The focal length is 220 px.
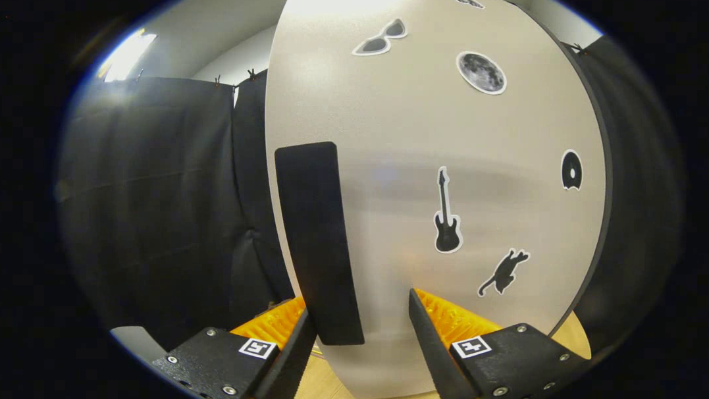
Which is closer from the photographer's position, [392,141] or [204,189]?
[392,141]

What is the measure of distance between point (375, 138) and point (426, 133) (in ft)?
0.102

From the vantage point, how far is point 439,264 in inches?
5.06

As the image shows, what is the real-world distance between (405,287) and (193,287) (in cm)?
96.6

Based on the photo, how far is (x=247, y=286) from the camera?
2.805 feet

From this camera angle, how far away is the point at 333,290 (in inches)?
4.28

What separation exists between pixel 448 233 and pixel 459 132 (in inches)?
2.91

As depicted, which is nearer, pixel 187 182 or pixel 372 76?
pixel 372 76

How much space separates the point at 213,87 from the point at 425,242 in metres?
1.272

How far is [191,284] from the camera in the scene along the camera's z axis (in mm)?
652

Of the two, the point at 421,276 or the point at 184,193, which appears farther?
the point at 184,193

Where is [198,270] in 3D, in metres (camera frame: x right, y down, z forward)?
(-0.674, 0.341, 0.694)

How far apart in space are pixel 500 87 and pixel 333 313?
20.7 centimetres

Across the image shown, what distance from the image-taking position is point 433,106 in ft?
0.383

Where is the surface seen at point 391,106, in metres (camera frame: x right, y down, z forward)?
(0.022, -0.065, 0.119)

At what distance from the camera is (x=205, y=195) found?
78.1 cm

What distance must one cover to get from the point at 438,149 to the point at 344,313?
0.126 m

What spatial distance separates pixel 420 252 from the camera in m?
0.129

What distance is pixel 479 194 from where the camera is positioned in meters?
0.120

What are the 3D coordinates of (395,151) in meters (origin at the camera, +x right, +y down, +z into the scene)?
(0.024, -0.033, 0.123)

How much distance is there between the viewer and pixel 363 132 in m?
0.123
